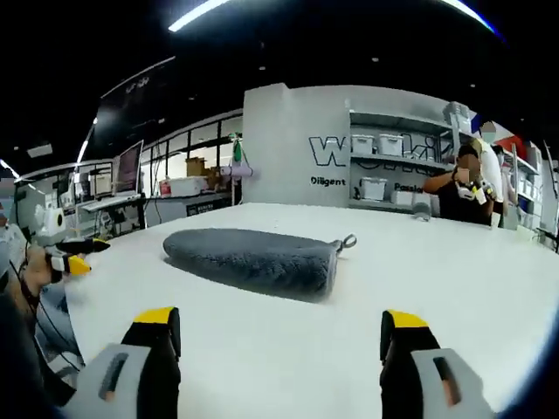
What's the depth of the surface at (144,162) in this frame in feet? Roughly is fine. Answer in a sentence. Measured from the camera, the surface at (144,162) is 15ft away.
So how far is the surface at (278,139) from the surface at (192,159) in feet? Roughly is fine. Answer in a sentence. The surface at (192,159) lies at a distance from the surface at (278,139) of about 5ft.
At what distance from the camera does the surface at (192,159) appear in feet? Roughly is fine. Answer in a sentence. The surface at (192,159) has a depth from the camera of 8ft.
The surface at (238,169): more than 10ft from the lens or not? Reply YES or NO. NO.
